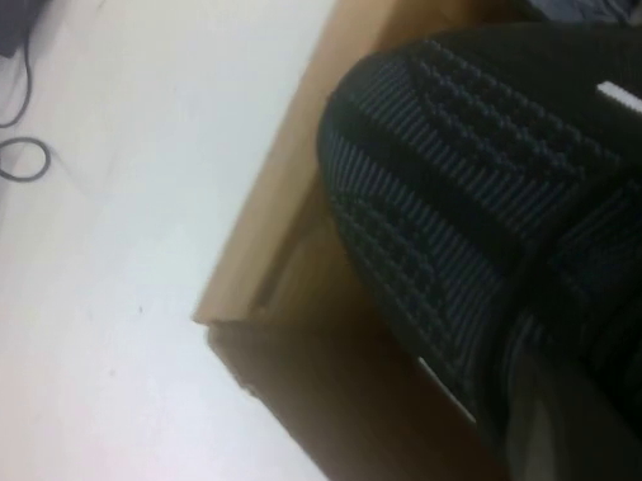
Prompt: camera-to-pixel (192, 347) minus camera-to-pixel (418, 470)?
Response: about 24.0cm

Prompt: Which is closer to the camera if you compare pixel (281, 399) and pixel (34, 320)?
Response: pixel (281, 399)

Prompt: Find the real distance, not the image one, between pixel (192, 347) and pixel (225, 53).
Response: about 20.2cm

